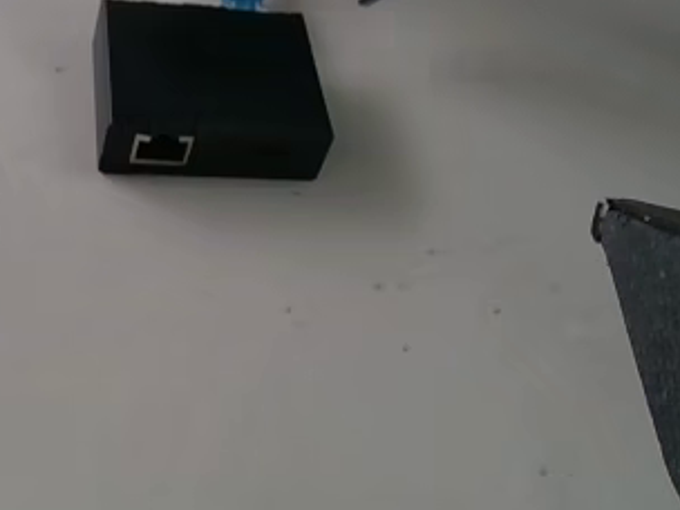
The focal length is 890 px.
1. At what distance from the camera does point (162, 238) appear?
20.6cm
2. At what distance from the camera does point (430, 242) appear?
23.1cm
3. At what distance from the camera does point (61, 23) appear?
23.6cm
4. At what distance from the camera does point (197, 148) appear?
21.0cm
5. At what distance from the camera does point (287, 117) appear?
21.4cm
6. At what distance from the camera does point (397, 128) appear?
25.1cm
